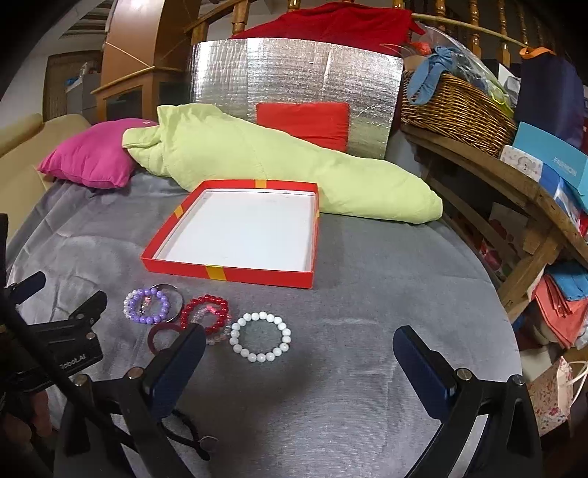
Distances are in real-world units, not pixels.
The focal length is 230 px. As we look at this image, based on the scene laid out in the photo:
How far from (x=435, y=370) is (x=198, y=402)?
207mm

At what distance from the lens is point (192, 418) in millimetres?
158

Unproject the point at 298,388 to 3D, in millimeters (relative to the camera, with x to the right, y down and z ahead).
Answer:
(1, 128, 199)

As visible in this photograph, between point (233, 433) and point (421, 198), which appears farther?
point (421, 198)

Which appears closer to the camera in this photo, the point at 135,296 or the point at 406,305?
the point at 135,296

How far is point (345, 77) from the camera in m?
0.735

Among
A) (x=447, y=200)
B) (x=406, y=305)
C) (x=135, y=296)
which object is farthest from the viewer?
(x=447, y=200)

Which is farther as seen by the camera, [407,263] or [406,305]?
[407,263]

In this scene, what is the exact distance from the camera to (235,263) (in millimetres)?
318

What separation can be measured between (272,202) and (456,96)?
2.059ft

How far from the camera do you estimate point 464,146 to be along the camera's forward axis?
437 mm

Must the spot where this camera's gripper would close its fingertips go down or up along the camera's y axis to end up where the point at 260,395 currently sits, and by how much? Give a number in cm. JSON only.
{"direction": "down", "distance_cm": 9.6}

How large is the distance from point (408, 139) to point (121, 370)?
1.188 meters

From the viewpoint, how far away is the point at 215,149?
442mm

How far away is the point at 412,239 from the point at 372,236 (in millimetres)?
101

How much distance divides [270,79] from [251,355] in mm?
1063

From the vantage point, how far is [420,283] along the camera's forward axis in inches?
13.32

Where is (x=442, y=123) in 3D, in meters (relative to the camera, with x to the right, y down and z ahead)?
(0.448, -0.421, 0.498)

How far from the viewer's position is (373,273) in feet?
1.134

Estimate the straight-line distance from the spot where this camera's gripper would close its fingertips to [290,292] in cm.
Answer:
16.4

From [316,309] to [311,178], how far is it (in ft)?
1.012

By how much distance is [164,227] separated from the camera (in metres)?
0.349

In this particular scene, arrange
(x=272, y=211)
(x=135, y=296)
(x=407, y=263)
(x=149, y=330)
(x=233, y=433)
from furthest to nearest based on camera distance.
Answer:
(x=272, y=211), (x=407, y=263), (x=135, y=296), (x=149, y=330), (x=233, y=433)

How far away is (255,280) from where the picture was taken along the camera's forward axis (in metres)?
0.293

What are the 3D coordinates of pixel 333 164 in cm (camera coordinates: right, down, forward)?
(8.1, -21.5, 47.6)

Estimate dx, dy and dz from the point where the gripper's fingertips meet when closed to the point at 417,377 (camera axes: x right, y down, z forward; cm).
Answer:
(5.0, 1.4, -5.2)

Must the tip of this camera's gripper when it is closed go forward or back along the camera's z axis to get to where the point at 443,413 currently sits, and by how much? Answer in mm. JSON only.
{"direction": "back", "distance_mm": 75}
